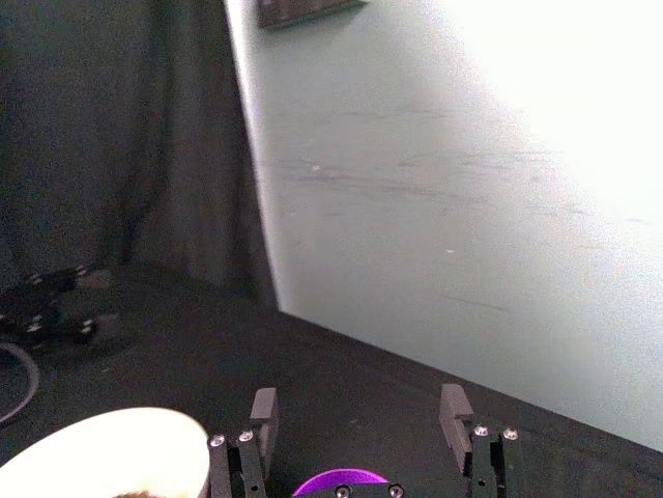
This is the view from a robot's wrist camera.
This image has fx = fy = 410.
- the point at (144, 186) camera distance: 35.5 in
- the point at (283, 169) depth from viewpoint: 38.4 in
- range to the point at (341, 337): 20.9 in
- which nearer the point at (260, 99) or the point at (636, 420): the point at (636, 420)
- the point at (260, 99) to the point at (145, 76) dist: 9.9 in
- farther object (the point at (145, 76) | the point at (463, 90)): the point at (145, 76)
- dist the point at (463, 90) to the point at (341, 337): 17.3 in
